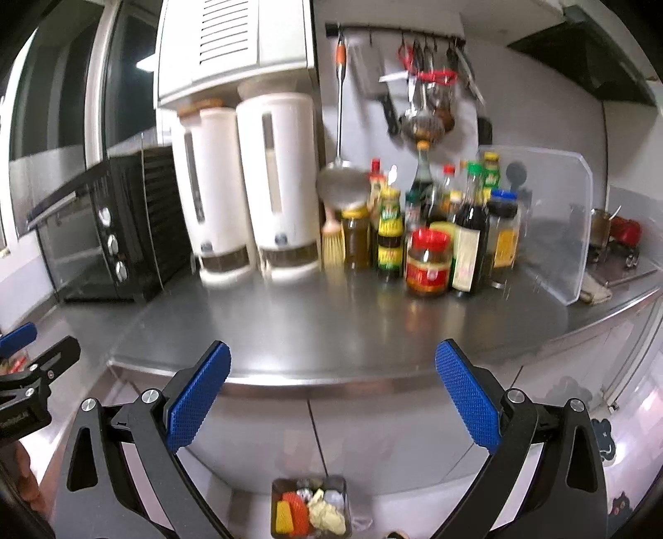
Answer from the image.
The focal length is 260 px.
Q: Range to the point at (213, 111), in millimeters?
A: 400 millimeters
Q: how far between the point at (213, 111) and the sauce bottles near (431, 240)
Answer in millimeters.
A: 489 millimeters
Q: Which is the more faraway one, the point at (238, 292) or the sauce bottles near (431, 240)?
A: the point at (238, 292)
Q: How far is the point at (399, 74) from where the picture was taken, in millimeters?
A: 471 millimeters
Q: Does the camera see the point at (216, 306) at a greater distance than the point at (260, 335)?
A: yes
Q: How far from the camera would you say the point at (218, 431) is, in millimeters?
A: 406 millimeters
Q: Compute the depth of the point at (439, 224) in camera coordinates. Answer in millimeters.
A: 486 millimeters
